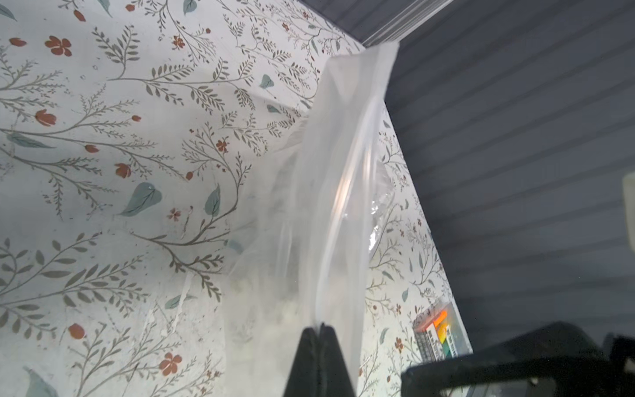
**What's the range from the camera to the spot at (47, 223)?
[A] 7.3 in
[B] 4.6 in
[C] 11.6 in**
A

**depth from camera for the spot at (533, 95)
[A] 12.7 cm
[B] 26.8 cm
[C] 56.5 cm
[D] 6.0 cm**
C

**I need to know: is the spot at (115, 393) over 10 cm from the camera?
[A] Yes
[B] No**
A

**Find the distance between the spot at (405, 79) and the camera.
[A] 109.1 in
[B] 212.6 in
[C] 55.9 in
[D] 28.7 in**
D

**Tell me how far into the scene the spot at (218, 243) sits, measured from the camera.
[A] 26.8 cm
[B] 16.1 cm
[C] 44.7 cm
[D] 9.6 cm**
A

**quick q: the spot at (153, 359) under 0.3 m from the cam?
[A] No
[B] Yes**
B

